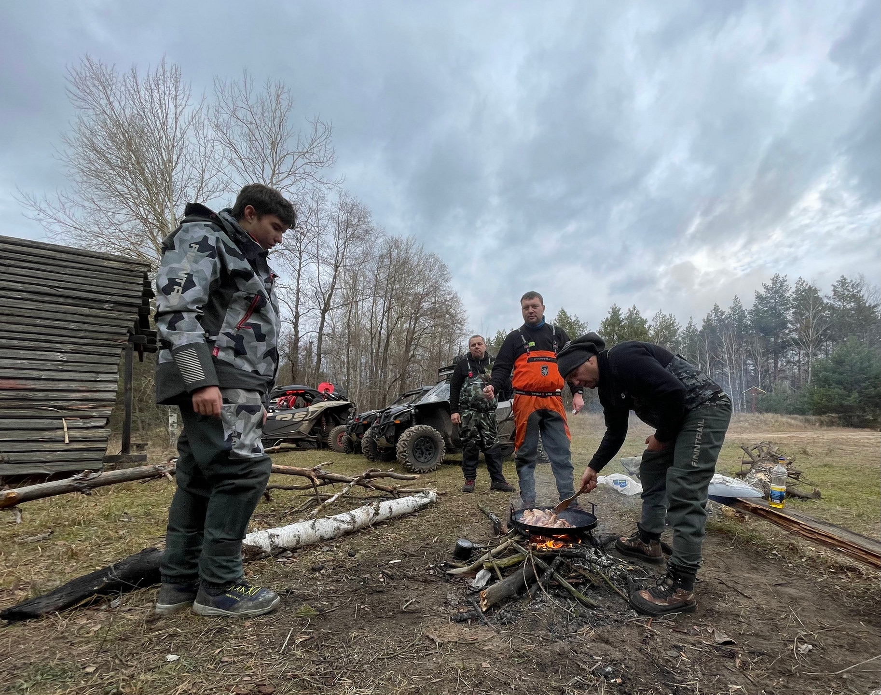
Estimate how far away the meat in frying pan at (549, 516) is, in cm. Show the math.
Edges: (519, 519), (572, 525)
True size ≈ 37.9 cm
Size in pixels = √((572 - 519)² + (525 - 519)²) = 53 px
Focal length ≈ 420 px
Depth = focal length · true size / size in pixels = 420 · 37.9 / 53 = 300.3 cm
